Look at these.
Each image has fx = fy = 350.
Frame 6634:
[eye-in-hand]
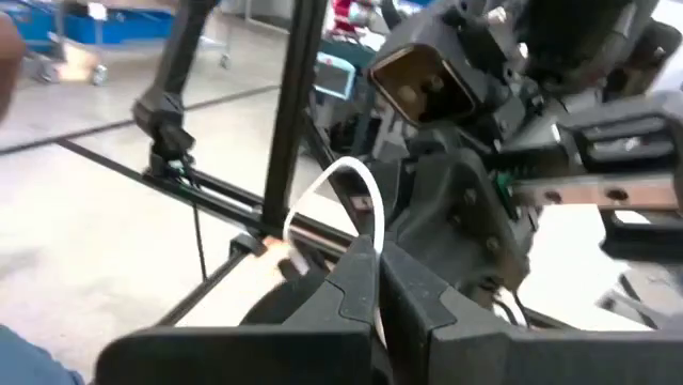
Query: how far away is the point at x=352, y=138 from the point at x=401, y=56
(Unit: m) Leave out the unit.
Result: 2.61
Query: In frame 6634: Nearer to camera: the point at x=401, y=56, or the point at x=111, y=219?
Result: point at x=401, y=56
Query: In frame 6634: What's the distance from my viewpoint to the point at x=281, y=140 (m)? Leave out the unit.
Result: 0.52
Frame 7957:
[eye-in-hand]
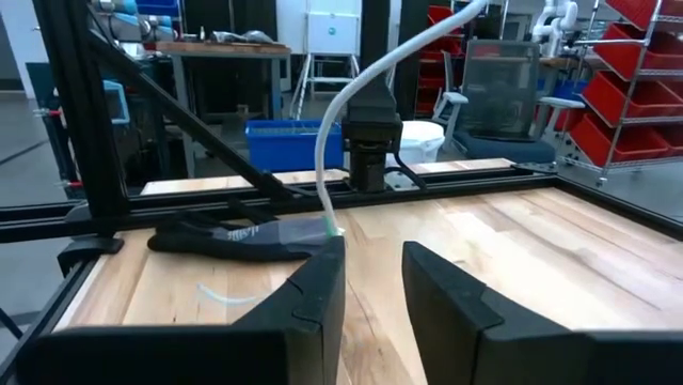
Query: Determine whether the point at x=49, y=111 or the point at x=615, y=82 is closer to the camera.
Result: point at x=49, y=111
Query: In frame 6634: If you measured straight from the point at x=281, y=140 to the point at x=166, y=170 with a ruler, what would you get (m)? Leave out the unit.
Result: 0.27
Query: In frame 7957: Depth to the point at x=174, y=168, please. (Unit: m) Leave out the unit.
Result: 2.48
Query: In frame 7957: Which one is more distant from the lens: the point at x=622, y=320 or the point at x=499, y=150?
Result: point at x=499, y=150
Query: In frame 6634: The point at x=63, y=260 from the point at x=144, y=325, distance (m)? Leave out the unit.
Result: 0.48
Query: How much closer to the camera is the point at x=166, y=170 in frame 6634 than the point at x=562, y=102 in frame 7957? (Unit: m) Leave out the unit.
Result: 1.33
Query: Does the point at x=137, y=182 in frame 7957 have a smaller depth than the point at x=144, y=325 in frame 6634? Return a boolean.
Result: False
